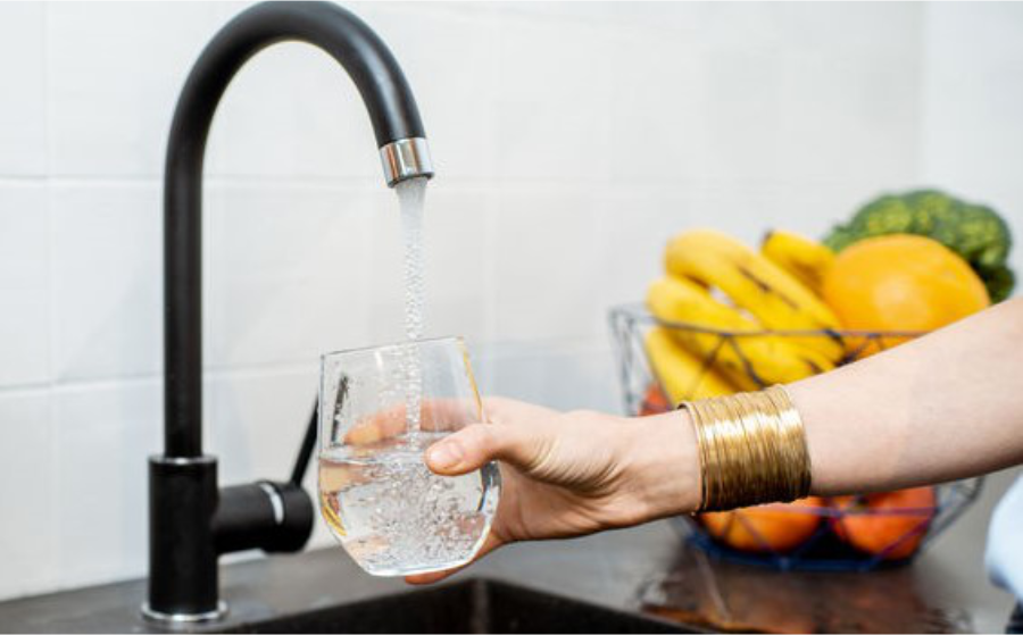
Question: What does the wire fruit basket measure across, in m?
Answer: 0.28 meters

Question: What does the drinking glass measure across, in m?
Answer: 0.09 meters

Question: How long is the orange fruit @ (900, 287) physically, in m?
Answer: 0.12 meters

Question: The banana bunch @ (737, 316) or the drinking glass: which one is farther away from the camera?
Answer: The banana bunch

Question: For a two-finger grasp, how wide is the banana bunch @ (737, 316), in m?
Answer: 0.13 meters

